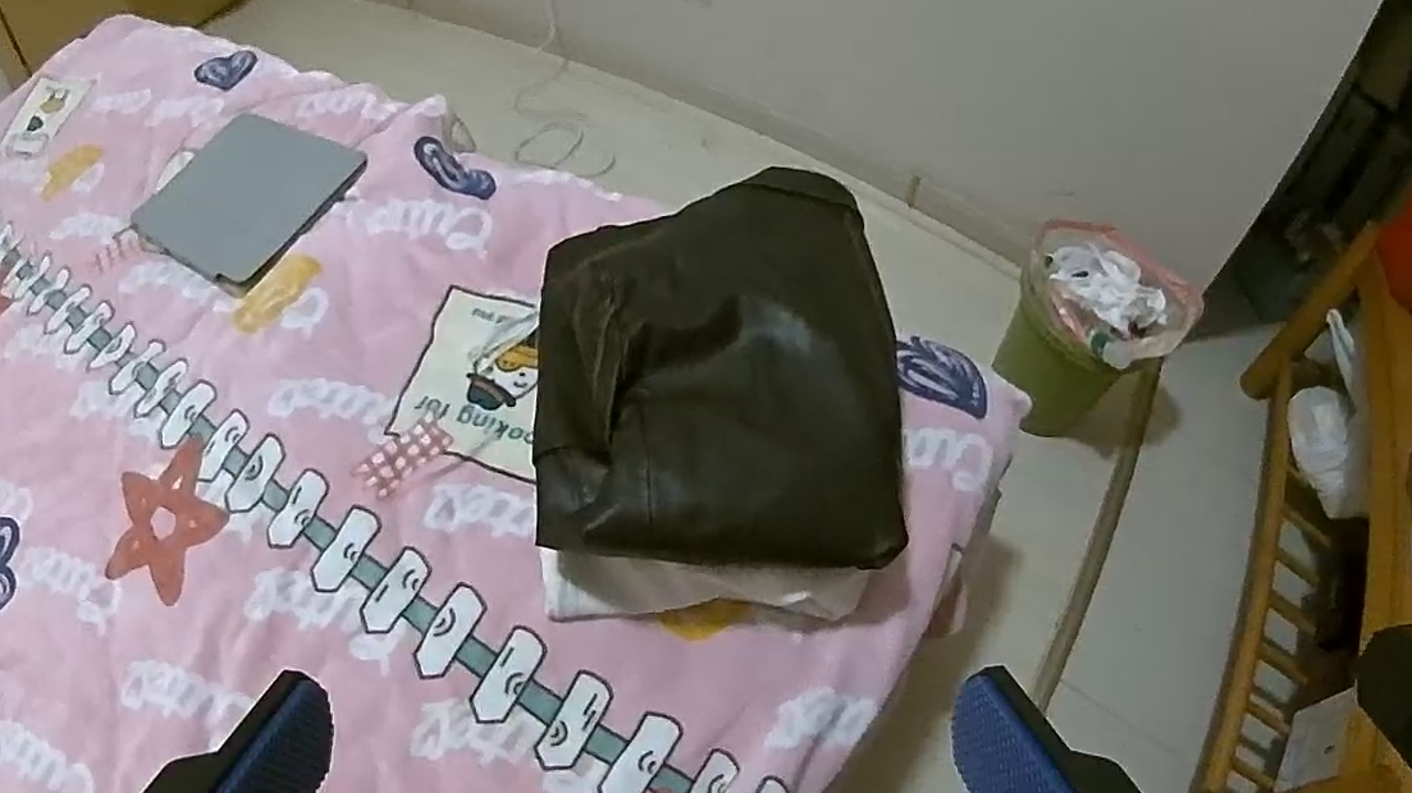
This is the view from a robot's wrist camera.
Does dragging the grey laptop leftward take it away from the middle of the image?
yes
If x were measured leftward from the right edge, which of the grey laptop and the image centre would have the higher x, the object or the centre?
the object
